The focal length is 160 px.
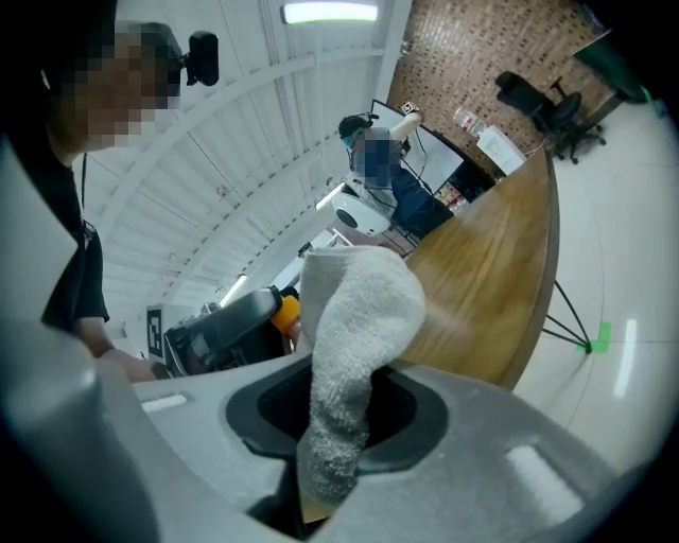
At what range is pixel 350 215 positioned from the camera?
98.4cm

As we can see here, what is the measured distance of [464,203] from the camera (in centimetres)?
204.6

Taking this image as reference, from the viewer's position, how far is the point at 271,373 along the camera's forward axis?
0.07 m

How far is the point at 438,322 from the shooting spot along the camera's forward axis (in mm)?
196

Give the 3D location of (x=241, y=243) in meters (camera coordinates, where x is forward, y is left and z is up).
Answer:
(2.870, 2.003, 0.587)

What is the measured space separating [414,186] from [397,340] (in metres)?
1.00

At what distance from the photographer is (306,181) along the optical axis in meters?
3.04

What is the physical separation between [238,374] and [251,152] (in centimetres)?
255.3

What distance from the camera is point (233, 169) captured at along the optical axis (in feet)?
5.40

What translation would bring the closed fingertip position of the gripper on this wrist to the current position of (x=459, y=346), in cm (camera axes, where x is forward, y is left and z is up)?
(2.9, -13.0, -2.4)

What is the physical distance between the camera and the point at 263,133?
1.55m

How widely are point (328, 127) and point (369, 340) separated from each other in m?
3.41

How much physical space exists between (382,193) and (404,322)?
96.7 centimetres

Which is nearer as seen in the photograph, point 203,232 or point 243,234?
point 203,232

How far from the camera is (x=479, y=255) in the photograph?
0.22 m

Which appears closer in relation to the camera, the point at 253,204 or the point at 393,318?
the point at 393,318

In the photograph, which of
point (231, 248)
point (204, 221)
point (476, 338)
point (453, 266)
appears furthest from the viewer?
point (231, 248)

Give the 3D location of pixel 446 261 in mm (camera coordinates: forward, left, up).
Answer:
(321, -234, 25)

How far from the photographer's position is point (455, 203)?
2.17 meters

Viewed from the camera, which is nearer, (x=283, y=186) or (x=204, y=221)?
(x=204, y=221)

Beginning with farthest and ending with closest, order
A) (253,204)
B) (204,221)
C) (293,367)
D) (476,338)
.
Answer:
(253,204), (204,221), (476,338), (293,367)

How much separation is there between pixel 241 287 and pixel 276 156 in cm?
314.4

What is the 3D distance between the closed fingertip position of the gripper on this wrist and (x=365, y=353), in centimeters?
4.7

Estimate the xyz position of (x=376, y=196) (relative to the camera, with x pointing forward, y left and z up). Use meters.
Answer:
(0.875, -0.202, 0.446)

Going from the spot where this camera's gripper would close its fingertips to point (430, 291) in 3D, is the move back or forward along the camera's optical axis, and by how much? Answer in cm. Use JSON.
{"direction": "forward", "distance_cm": 18.2}

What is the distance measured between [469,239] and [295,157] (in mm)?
2950

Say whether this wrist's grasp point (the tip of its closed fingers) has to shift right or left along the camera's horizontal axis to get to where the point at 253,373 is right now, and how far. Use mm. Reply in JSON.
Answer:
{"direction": "left", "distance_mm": 39}
